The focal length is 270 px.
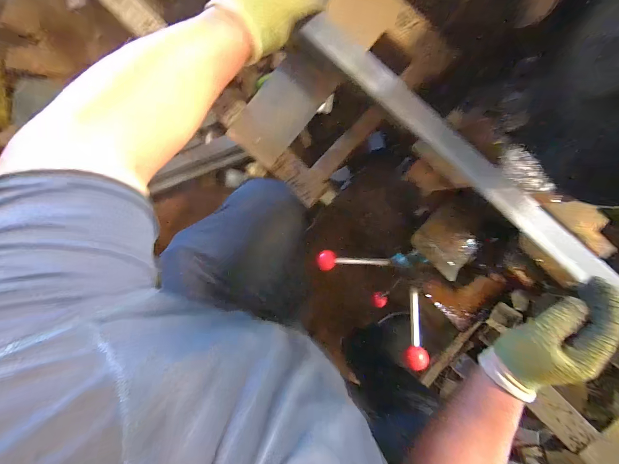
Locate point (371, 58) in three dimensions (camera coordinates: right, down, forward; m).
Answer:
(0.099, -0.276, 0.435)

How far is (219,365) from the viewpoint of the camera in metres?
0.210

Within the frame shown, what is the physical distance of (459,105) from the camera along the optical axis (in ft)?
1.299

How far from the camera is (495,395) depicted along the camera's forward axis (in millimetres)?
363

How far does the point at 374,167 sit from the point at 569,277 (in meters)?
0.310

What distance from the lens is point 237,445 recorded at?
188mm

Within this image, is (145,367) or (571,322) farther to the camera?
(571,322)

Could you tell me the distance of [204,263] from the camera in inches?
16.64

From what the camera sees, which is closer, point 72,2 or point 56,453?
point 56,453

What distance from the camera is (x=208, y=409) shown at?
17.9cm

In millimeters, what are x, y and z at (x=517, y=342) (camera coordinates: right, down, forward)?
(270, 143, 353)

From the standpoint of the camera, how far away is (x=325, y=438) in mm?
273

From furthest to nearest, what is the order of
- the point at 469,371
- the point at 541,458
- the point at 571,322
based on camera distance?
the point at 541,458
the point at 469,371
the point at 571,322

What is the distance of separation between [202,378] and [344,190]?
0.369m

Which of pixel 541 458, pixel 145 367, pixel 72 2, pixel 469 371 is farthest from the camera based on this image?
pixel 72 2

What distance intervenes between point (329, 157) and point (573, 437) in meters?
0.583

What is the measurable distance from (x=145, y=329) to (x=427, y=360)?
37.8 cm

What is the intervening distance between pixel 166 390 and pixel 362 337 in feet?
1.509

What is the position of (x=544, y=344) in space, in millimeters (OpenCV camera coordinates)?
(285, 137, 331)

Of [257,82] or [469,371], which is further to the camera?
[257,82]

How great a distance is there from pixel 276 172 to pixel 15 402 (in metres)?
0.414

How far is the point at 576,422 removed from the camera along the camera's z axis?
42.2cm

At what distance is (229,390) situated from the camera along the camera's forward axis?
8.09 inches
